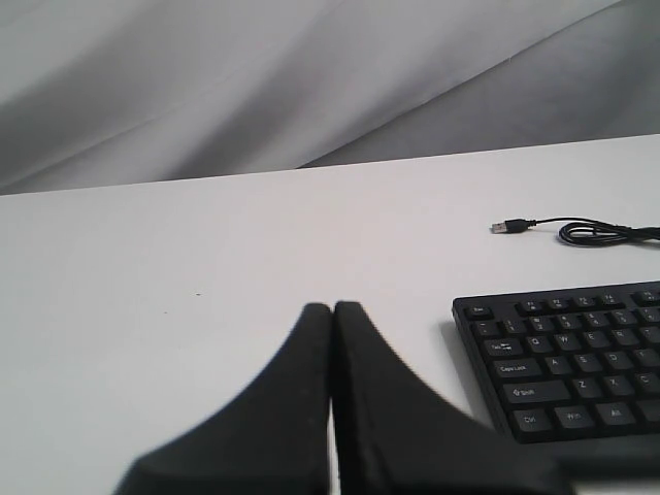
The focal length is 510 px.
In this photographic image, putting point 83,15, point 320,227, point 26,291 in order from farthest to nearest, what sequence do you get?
point 83,15
point 320,227
point 26,291

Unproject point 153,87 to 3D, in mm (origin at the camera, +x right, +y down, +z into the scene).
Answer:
(-239, -188, 699)

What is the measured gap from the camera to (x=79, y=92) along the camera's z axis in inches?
26.57

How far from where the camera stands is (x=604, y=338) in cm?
36.1

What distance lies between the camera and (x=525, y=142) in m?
0.925

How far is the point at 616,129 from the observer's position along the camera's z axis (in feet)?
3.080

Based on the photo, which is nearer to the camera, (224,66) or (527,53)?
(224,66)

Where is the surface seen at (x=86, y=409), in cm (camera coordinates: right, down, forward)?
(-15.5, 11.9, 32.9)

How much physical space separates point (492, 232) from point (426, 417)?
1.556ft

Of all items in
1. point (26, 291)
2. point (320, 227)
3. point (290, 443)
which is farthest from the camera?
point (320, 227)

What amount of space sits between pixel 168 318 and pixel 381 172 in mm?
330

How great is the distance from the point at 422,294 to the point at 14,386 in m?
0.310

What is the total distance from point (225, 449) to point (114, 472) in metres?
0.281

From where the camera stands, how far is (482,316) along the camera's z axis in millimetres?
373

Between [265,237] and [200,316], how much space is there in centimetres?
12.4

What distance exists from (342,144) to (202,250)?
41.7cm

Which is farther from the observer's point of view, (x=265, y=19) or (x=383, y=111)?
(x=383, y=111)

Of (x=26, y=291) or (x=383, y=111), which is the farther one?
(x=383, y=111)

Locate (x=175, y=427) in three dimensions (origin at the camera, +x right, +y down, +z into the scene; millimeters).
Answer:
(-95, 127, 320)

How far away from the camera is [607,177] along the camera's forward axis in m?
0.625

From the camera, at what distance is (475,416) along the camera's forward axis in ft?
1.105

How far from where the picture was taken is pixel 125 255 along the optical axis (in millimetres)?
483

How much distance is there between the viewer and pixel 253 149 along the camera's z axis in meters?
0.800
